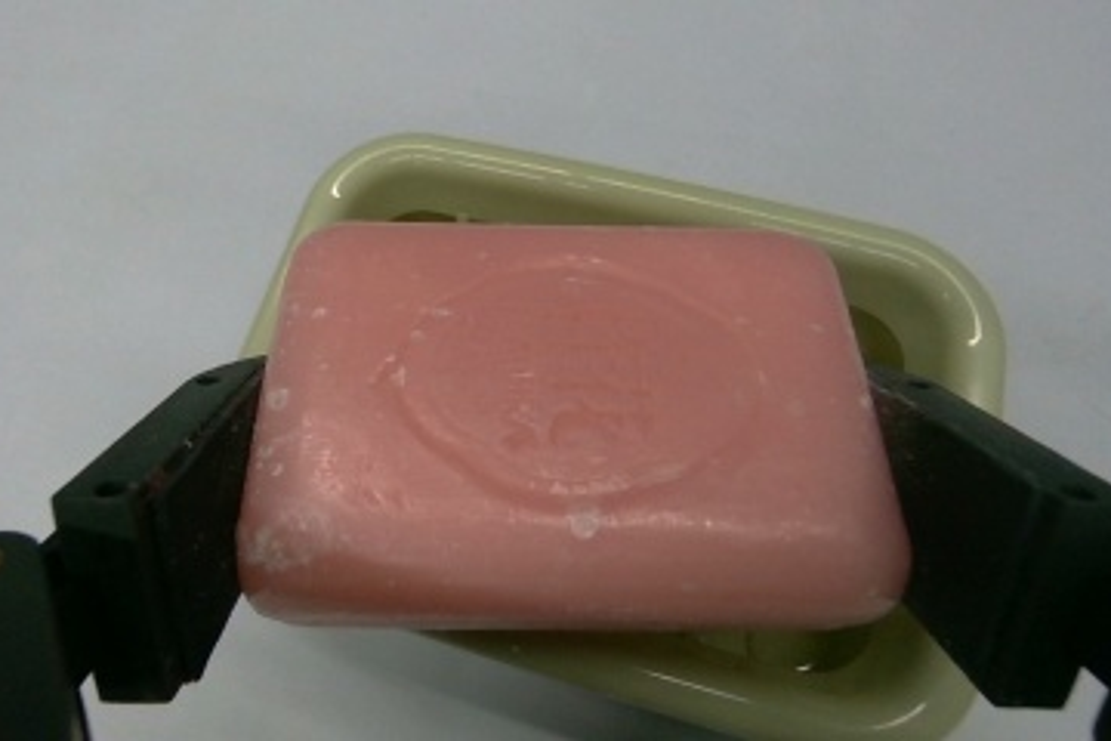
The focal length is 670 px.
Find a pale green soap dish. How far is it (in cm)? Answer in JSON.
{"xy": [859, 683], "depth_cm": 9.6}
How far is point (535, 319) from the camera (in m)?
0.082
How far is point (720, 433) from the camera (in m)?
0.075
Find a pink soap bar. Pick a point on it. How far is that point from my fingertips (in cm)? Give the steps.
Where the fingertips would meet: at (548, 409), depth ~ 11.2 cm
Pink soap bar: at (566, 443), depth ~ 7.4 cm
Ahead = object depth - fingertip depth = 7.4 - 11.2 = -3.8 cm
Right of the fingertips ~ -0.1 cm
Down from the fingertips ~ 0.2 cm
Total distance = sqrt(ahead**2 + right**2 + down**2) = sqrt((-3.8)**2 + (-0.1)**2 + 0.2**2) = 3.8 cm
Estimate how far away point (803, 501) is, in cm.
7.1
